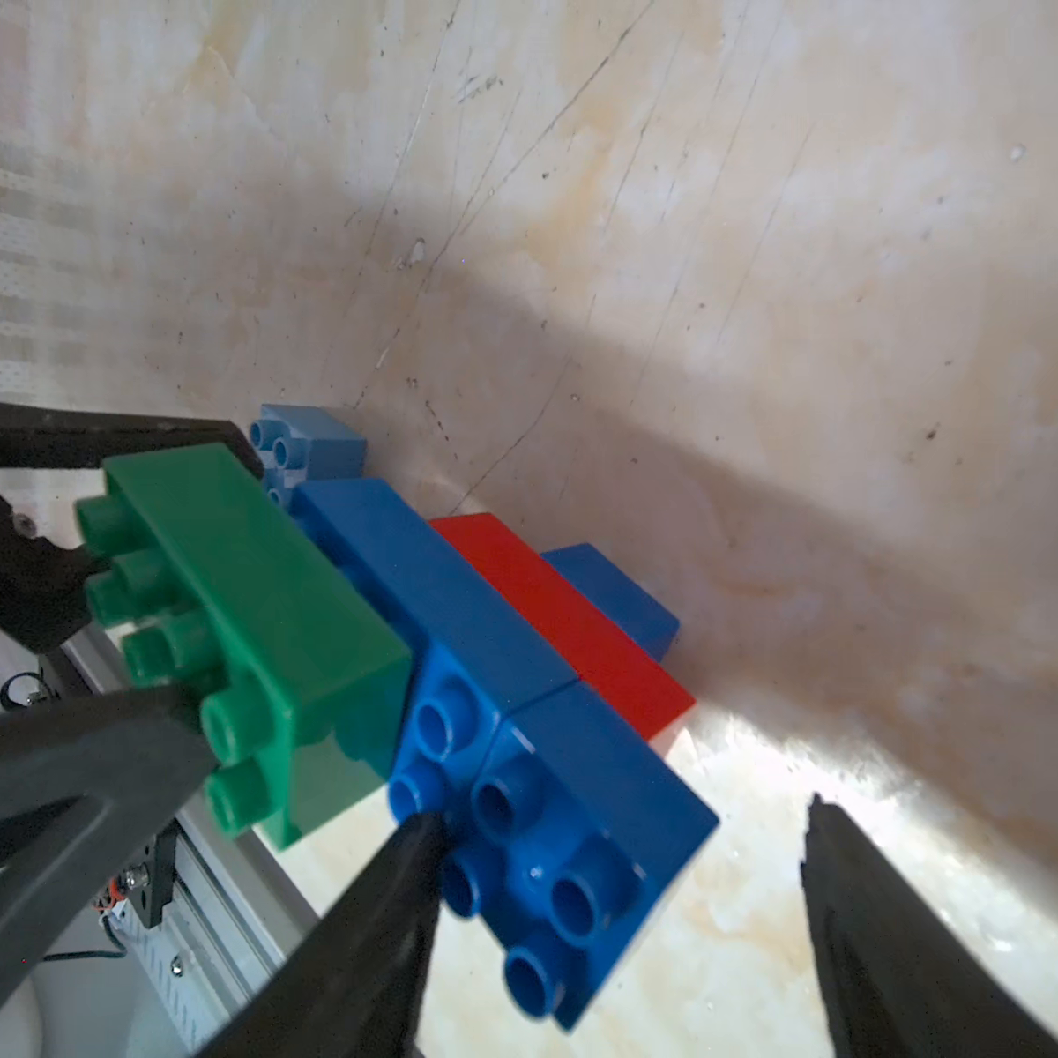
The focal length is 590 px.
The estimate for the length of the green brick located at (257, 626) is 69 mm.
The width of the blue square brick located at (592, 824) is 30 mm.
